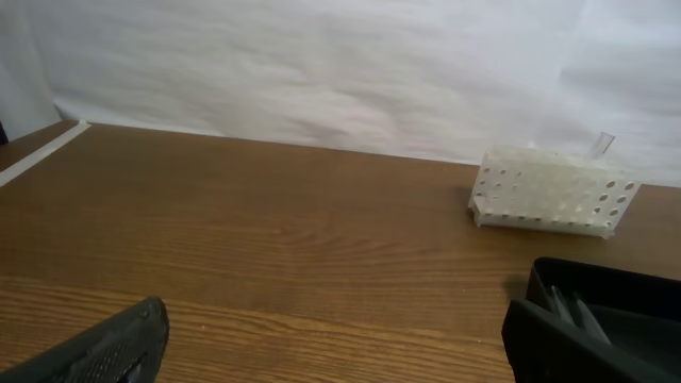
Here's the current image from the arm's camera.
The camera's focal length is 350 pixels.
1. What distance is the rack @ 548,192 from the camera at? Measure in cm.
43.7
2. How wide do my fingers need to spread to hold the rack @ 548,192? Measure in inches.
4.1
